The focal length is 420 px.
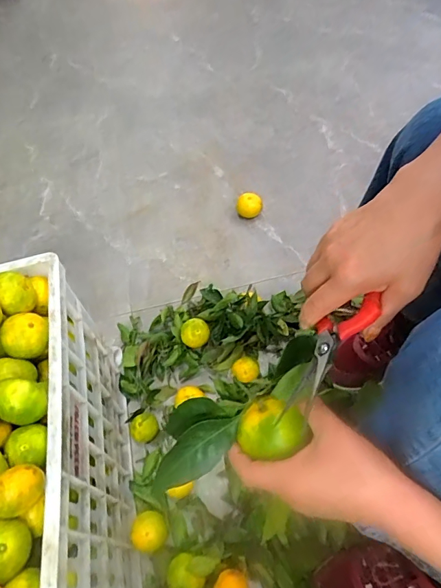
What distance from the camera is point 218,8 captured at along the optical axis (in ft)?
5.106

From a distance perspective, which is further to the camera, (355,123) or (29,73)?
(29,73)

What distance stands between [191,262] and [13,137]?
2.499 feet

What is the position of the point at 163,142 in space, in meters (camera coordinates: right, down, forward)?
(-0.159, -0.420, 1.161)

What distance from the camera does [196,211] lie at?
1028 mm

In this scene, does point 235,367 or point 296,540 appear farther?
point 235,367

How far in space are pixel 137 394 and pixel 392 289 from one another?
57.4 cm

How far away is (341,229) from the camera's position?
33.9 cm

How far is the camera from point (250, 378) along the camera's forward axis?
2.438 ft

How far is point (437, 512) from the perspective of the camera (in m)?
0.300

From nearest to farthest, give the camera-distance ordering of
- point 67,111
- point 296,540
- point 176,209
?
point 296,540 → point 176,209 → point 67,111

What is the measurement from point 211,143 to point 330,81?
0.395m

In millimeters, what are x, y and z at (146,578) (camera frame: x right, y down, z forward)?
(-110, 423, 624)

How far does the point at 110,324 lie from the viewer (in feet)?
2.880

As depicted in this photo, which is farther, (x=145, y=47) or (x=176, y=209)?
(x=145, y=47)

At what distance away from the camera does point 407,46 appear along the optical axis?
3.964 ft

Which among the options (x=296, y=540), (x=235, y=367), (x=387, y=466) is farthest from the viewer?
(x=235, y=367)

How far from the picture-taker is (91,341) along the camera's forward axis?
693 millimetres

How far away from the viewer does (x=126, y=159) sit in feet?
3.781

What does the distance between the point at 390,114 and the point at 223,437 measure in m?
1.030

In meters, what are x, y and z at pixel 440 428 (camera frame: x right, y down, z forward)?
(0.147, 0.090, 0.280)

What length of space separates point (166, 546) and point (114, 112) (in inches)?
45.67

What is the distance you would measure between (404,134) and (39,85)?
1.399 metres
